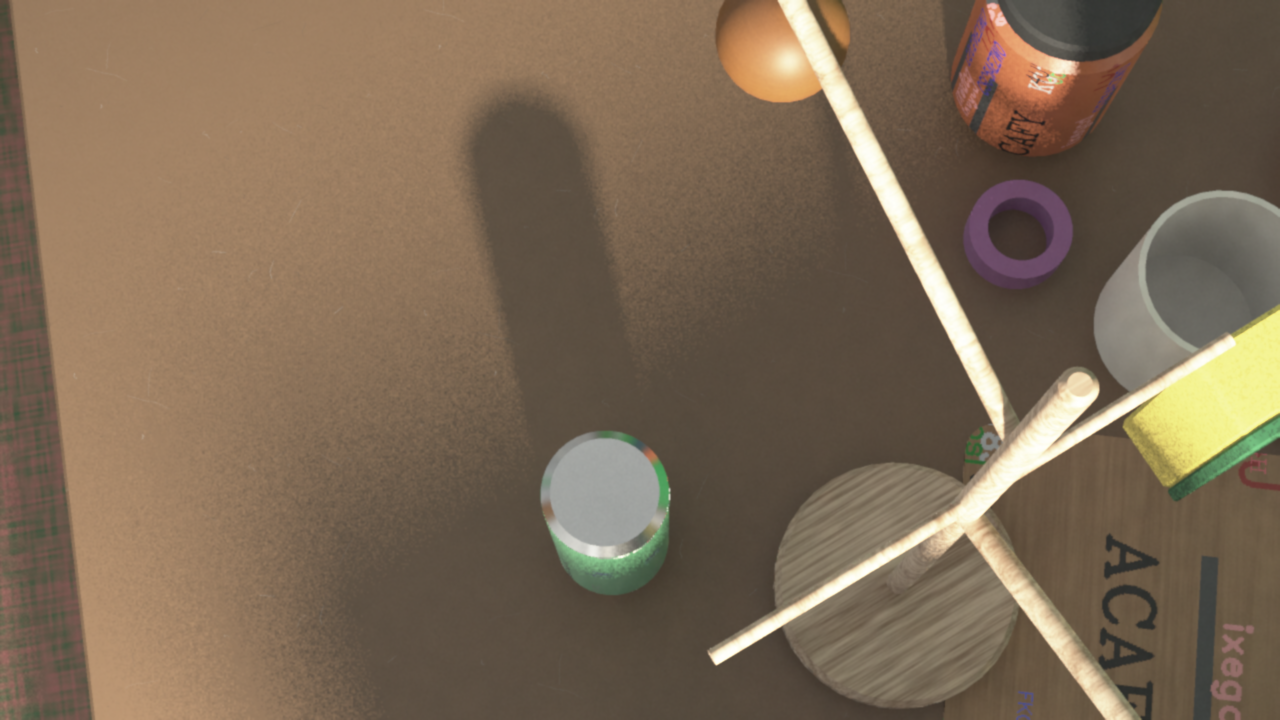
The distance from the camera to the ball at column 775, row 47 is 578mm.
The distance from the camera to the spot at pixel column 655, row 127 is 980mm.
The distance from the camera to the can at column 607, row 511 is 799mm.
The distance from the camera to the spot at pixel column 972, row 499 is 665mm.
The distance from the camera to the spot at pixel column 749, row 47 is 580mm.
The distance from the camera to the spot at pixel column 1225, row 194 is 872mm.
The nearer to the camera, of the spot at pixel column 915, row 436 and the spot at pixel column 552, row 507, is the spot at pixel column 552, row 507.
